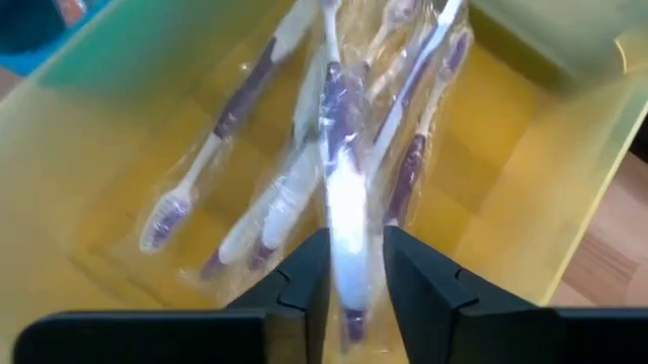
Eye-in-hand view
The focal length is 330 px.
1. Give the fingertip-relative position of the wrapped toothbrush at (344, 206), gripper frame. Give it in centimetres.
left: 0.6 cm / up: 0.5 cm / forward: 1.3 cm
